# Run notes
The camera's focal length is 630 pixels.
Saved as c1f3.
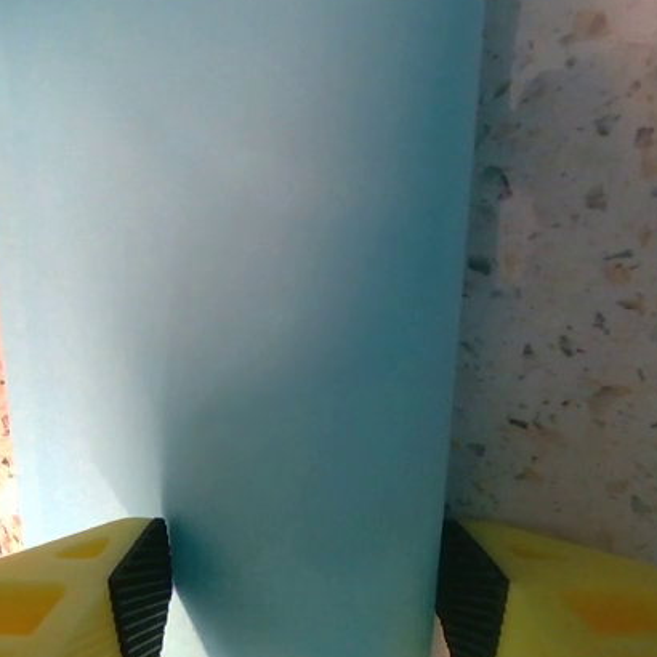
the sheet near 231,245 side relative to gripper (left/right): left
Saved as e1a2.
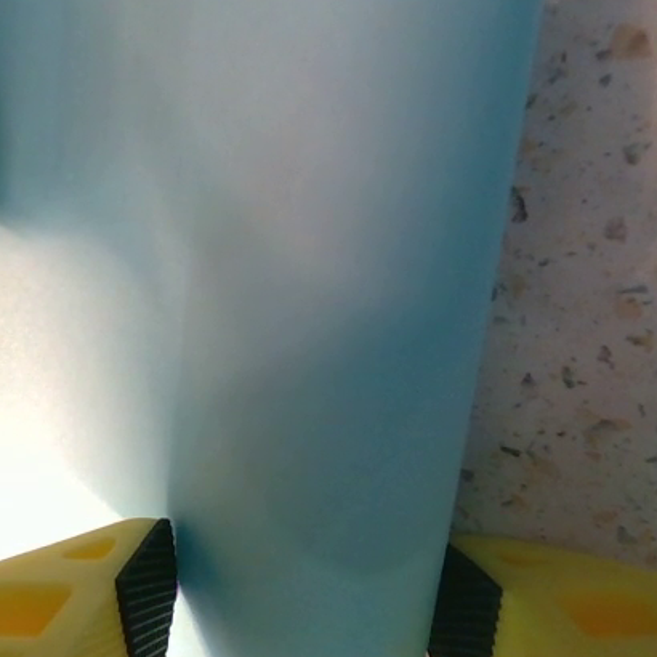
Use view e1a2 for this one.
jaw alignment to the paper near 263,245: 1 centimetre to the left; 5 centimetres up
